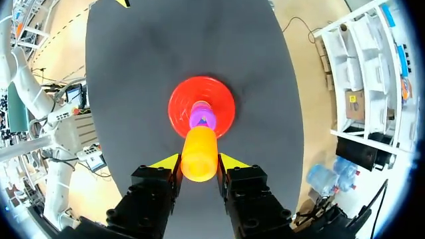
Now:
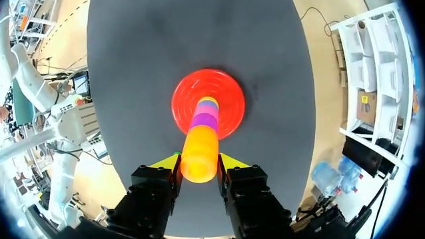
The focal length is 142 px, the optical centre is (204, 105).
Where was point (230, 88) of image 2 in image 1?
[220, 93]
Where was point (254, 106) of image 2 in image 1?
[244, 109]
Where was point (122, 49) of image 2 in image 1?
[120, 60]
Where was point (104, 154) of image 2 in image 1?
[99, 166]
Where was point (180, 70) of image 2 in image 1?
[175, 79]
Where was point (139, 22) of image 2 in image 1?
[136, 35]
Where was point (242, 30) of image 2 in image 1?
[230, 42]
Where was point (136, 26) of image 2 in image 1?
[133, 38]
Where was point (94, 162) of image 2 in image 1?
[89, 176]
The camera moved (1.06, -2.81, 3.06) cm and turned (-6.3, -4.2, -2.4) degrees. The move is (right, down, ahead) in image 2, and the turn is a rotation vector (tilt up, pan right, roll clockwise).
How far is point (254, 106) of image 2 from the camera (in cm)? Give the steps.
Same point in image 1: (244, 109)
Lens distortion: small
With the camera's turn undone = (244, 109) rotated by (6.3, 4.2, 2.4) degrees = (256, 95)
Parallax in y = 95 - 106 = -11 px
Pixels from centre = 95 - 105 = -10 px
Depth = (focal length * move down - pixels from centre * move ahead) / parallax = (142 * (-2.81) - (-10) * 3.06) / (-11) = (-399.02 - (-30.6)) / (-11) = -368.42 / (-11) = 33.5 cm
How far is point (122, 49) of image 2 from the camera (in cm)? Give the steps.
Same point in image 1: (120, 60)
Lens distortion: too large to triangulate
Depth ~ 33.0 cm
